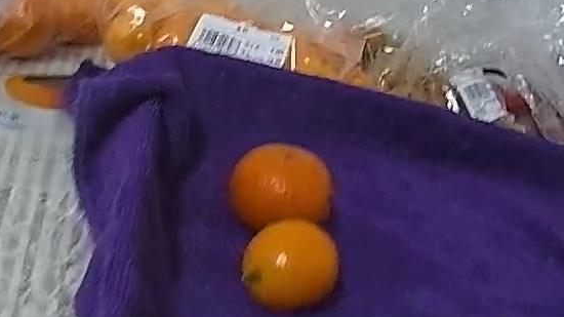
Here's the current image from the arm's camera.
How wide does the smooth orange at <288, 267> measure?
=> Approx. 33 mm.
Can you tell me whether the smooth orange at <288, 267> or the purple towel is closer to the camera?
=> The smooth orange.
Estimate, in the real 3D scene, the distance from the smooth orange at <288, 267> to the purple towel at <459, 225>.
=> Approx. 133 mm.
